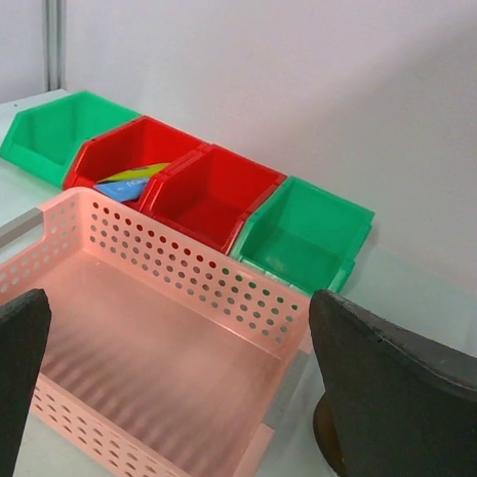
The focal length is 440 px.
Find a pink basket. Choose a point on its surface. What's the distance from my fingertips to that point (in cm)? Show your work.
Where the fingertips would meet: at (177, 299), depth ≈ 14.9 cm
Pink basket: at (180, 346), depth ≈ 44.1 cm
Forward = object depth − fingertip depth = 44.1 − 14.9 = 29.2 cm
Right of the fingertips ≈ 0.2 cm
Down from the fingertips ≈ 8.1 cm
Total distance = √(forward² + right² + down²) = √(29.2² + 0.2² + 8.1²) = 30.3 cm
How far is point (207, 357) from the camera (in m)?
0.434
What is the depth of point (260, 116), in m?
0.693
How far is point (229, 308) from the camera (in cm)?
45.8
